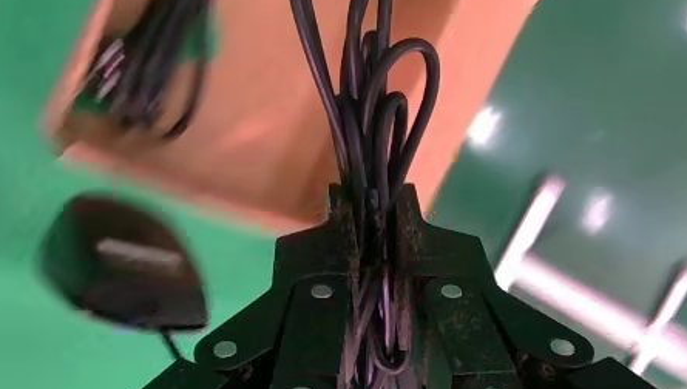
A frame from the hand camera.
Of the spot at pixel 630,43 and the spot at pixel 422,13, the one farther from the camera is the spot at pixel 630,43.
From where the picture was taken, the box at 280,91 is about 42.7 centimeters away.
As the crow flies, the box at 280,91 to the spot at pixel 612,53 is 34.0 centimeters.
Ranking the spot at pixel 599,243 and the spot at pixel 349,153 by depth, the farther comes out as the spot at pixel 599,243.
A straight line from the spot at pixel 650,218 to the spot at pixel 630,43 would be 20.7 centimeters long.
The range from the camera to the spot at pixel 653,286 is 77.7 centimeters.
